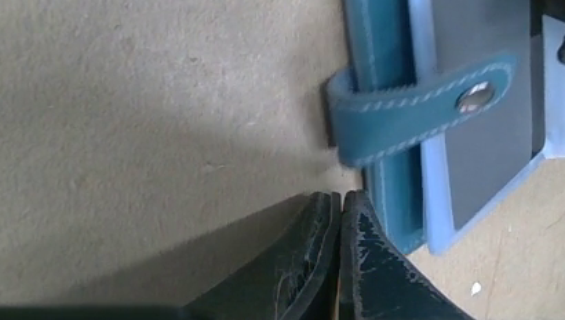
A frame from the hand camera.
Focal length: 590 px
I'd like the distance from the camera to the surface at (39, 120). Use cm. -> 11.0 cm
I'd like the distance from the camera to the surface at (307, 265). Use cm. -> 9.7 cm
I'd like the distance from the camera to the surface at (259, 62). Use cm. -> 13.0 cm
I'd like the distance from the camera to the surface at (549, 177). Use cm. -> 21.7 cm
I'd like the distance from the camera to the surface at (562, 113). Use cm. -> 18.4 cm
